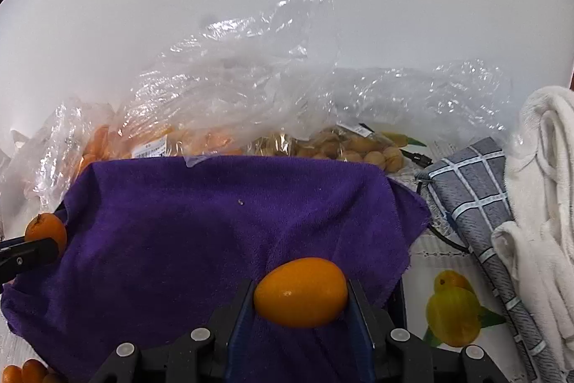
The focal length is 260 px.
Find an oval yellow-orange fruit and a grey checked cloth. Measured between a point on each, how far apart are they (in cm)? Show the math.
Oval yellow-orange fruit: pixel (305, 293), depth ≈ 9.9 cm
Grey checked cloth: pixel (464, 184), depth ≈ 19.0 cm
Difference across the image ≈ 15.5 cm
Depth difference = 19.0 − 9.9 = 9.1 cm
Distance = √(difference across the image² + depth difference²) = √(15.5² + 9.1²) = 18.0 cm
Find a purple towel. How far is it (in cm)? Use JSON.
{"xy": [164, 239], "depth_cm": 19.8}
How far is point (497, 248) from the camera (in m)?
0.151
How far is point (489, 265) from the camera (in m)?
0.152
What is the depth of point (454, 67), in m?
0.187
